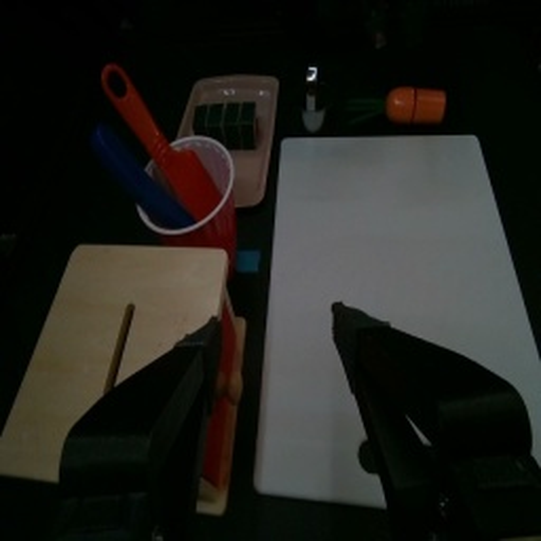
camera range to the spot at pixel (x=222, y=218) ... 30 cm
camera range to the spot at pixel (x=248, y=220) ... 41 cm
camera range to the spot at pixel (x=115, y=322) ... 25 cm
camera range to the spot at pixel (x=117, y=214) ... 44 cm
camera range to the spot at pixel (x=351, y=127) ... 45 cm
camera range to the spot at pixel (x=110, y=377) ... 23 cm
